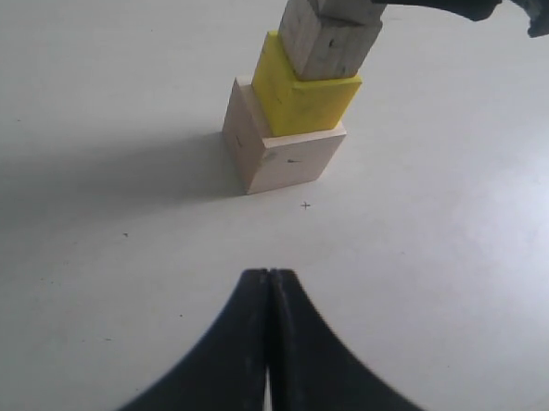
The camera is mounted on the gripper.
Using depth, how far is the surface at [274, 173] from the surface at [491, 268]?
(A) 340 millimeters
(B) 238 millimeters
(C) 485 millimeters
B
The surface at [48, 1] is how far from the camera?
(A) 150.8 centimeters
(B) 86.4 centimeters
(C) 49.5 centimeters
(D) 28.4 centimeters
C
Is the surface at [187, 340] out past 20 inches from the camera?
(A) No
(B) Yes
A
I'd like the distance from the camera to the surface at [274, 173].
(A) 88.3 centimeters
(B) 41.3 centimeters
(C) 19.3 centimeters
B
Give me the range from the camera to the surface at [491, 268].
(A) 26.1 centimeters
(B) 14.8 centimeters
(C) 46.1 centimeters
C
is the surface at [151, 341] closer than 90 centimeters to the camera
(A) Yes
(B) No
A
